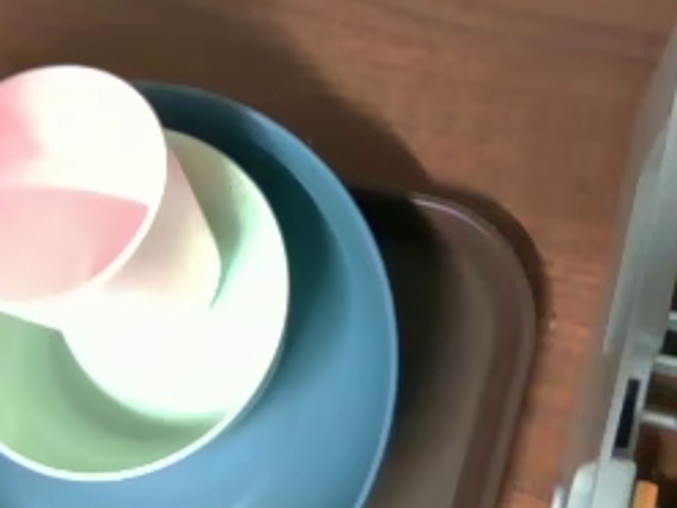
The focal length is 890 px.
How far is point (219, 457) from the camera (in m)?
0.321
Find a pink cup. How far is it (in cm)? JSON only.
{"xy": [72, 244], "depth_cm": 26.8}
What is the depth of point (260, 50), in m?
0.364
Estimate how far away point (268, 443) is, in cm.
31.9
